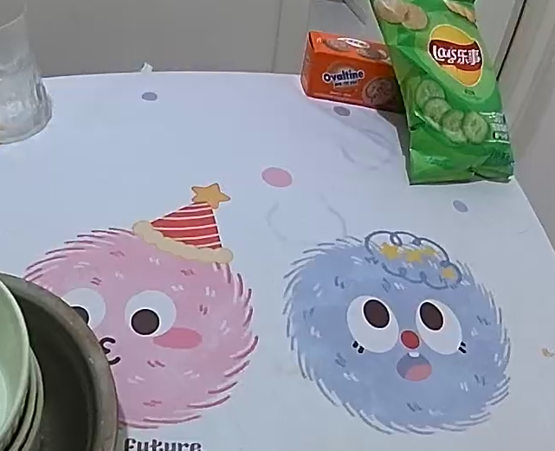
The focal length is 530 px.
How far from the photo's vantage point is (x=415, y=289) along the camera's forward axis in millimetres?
397

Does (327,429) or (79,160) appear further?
(79,160)

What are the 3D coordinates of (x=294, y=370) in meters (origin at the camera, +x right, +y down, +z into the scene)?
(0.013, 0.090, 0.330)

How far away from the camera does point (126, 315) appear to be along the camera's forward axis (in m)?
0.333

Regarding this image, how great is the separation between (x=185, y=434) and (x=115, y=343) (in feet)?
0.248

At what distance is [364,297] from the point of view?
1.254 feet

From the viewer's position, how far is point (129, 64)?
3.681ft

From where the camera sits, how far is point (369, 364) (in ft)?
1.129

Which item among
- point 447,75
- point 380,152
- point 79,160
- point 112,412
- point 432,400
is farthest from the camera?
point 380,152

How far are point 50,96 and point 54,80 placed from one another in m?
0.032

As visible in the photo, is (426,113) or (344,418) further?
(426,113)

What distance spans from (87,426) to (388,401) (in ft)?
0.630

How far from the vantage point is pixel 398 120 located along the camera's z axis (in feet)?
1.817

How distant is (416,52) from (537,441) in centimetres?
33.1

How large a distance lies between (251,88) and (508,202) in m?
0.280

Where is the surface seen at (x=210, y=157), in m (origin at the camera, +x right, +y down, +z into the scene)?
(-0.055, -0.059, 0.456)

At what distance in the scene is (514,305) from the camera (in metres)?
0.411

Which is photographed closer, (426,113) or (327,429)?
(327,429)

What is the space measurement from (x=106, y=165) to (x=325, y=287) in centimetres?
20.5

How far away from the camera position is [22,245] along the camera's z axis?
1.170 ft

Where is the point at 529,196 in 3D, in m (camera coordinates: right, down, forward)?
(0.773, -0.125, 1.489)

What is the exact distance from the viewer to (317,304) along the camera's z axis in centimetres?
36.9

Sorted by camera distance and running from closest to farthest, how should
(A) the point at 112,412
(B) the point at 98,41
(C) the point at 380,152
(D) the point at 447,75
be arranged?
(A) the point at 112,412 → (D) the point at 447,75 → (C) the point at 380,152 → (B) the point at 98,41
